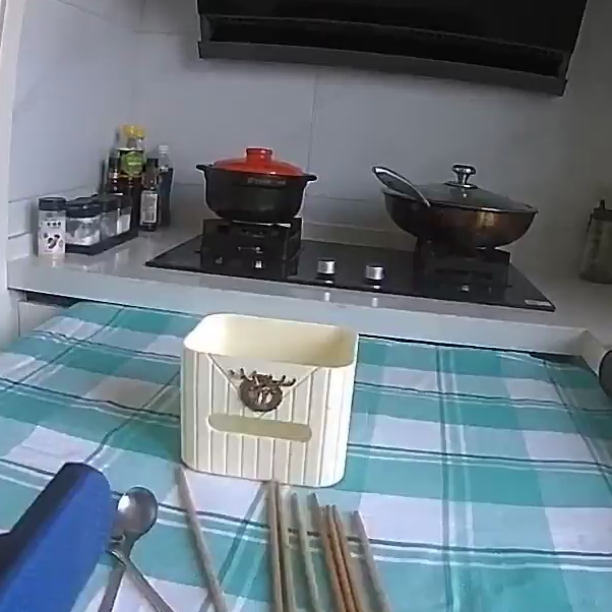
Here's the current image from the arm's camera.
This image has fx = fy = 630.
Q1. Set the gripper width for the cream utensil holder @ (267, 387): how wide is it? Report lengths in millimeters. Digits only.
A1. 157

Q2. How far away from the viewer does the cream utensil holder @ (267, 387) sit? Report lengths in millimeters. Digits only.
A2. 545

